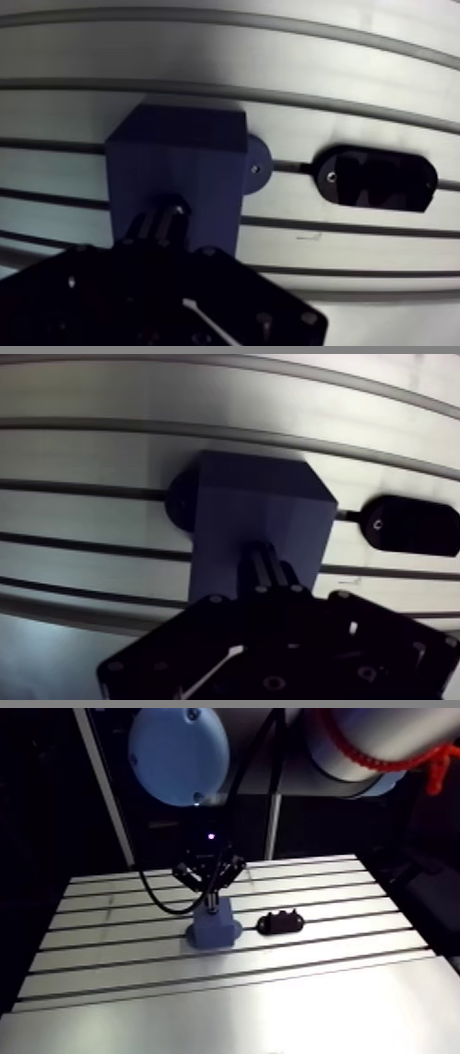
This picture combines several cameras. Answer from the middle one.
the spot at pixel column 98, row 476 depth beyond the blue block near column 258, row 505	5.8 centimetres
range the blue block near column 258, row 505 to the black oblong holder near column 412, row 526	15.2 centimetres
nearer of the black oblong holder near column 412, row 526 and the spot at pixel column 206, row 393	the spot at pixel column 206, row 393
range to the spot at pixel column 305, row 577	20.2 centimetres
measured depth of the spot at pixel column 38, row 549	26.5 centimetres
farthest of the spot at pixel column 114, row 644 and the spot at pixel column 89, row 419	the spot at pixel column 114, row 644
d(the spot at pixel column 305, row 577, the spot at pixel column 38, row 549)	21.5 centimetres
